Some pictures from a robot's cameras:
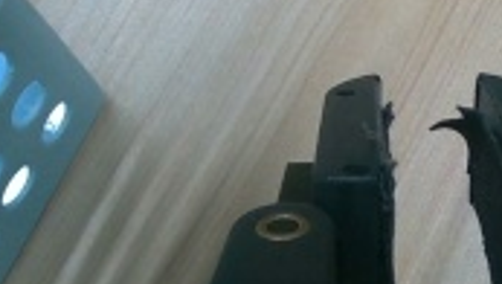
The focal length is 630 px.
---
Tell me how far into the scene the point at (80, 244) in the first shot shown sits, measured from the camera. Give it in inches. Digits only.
6.3

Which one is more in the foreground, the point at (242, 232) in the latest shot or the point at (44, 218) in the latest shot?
point at (242, 232) in the latest shot

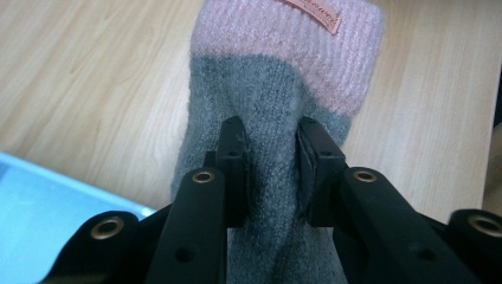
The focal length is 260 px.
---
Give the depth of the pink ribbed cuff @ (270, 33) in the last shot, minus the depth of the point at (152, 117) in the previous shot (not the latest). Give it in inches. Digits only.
-2.4

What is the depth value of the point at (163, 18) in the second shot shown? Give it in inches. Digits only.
11.6

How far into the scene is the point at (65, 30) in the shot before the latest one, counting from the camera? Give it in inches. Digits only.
6.8

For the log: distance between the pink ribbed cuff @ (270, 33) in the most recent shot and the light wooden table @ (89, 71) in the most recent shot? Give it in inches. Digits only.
10.4

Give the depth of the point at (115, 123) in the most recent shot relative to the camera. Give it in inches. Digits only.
10.3

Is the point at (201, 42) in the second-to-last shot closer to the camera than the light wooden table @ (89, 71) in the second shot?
Yes.

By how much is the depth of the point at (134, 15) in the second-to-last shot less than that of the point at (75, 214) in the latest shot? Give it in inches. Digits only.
2.6

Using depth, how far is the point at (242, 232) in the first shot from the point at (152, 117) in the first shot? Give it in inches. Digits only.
3.7

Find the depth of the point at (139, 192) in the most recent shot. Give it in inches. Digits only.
9.4

